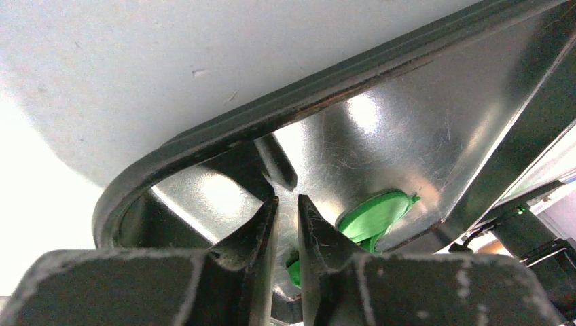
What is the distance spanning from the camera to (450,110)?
15.4 cm

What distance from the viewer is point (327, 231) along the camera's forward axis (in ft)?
0.31

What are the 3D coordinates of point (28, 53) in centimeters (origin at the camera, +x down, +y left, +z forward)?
(-2.3, 5.6, 6.2)

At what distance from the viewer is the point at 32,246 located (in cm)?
10.7

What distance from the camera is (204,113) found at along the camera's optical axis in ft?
0.30

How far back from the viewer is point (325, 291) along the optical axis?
0.05 meters

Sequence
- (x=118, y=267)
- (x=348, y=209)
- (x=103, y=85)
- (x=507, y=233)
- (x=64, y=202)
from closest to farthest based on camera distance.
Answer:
1. (x=118, y=267)
2. (x=103, y=85)
3. (x=64, y=202)
4. (x=348, y=209)
5. (x=507, y=233)

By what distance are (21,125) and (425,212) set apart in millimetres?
303

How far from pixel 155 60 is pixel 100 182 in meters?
0.05

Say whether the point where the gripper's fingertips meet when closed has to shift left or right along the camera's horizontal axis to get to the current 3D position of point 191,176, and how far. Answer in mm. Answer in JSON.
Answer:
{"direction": "left", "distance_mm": 35}

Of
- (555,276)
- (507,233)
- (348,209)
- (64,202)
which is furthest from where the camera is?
(507,233)

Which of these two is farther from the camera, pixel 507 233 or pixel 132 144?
pixel 507 233

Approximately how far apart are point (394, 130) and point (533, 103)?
11.9 cm

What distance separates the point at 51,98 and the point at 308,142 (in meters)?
0.09

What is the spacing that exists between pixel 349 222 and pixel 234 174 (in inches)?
4.52

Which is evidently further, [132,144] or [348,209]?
[348,209]

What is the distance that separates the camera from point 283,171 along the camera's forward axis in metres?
0.13

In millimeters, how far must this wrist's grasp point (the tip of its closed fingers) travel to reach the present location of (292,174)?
17

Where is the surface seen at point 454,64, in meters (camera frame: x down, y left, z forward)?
(-0.043, -0.072, 0.126)

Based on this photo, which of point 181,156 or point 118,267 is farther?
point 181,156

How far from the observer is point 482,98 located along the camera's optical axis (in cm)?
16.0

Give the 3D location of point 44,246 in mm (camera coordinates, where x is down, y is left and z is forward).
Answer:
(32, 93, 110)

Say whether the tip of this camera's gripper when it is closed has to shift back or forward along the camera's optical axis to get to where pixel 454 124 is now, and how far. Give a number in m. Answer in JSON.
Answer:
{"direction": "forward", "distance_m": 0.020}

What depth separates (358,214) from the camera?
8.02 inches

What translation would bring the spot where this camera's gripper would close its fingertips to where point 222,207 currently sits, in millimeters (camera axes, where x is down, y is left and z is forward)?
(2, 29, -15)

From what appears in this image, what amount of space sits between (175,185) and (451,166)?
0.652 ft

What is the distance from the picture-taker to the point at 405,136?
0.16 metres
